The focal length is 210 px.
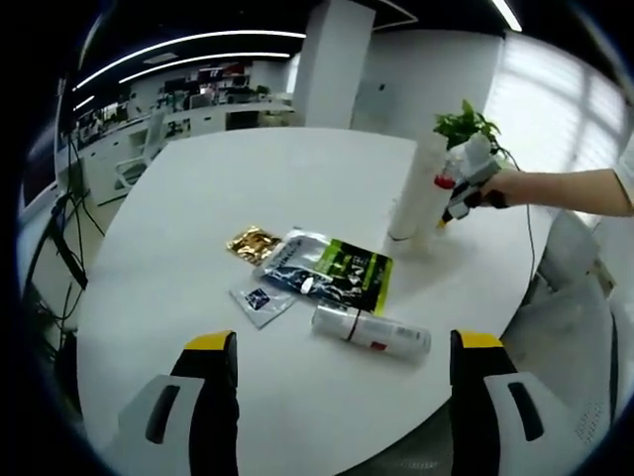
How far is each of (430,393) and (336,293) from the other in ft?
0.52

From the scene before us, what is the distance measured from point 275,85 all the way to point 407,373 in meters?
6.15

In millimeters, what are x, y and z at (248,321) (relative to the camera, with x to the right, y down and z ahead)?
(-94, 81, 195)

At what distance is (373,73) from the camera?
246.0cm

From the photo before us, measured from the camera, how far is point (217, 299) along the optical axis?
0.20 meters

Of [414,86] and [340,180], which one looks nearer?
[340,180]

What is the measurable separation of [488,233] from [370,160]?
17.90 inches

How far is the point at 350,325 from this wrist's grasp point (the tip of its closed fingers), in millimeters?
71

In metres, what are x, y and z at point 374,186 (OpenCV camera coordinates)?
(0.093, -0.143, 0.503)

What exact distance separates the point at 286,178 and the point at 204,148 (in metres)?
0.44

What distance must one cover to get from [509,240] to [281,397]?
2.116ft

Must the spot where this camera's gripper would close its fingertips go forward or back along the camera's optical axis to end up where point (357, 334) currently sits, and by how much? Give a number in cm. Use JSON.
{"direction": "forward", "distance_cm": 6.2}

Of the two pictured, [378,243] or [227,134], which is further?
[227,134]

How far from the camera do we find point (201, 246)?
0.848 ft

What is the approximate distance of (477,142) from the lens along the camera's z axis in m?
0.24

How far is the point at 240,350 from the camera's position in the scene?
16.9cm

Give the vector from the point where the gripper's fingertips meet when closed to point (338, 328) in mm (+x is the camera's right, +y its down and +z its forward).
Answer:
(3, 31, 67)

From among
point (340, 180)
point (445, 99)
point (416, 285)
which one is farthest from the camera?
point (445, 99)

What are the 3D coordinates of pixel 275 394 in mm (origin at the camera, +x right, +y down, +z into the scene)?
(-54, 132, 145)

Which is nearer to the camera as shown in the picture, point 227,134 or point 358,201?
point 358,201

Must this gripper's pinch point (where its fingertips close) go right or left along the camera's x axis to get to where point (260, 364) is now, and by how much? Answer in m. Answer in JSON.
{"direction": "left", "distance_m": 0.070}

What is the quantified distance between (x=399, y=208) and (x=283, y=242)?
0.550 ft

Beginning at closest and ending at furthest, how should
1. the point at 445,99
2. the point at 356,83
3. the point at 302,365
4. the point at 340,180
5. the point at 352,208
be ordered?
1. the point at 302,365
2. the point at 352,208
3. the point at 340,180
4. the point at 445,99
5. the point at 356,83

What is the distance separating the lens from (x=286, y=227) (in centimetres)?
32.4

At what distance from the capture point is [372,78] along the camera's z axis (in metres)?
2.51

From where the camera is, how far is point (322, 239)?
0.31m

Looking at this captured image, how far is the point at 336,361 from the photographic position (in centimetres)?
18.1
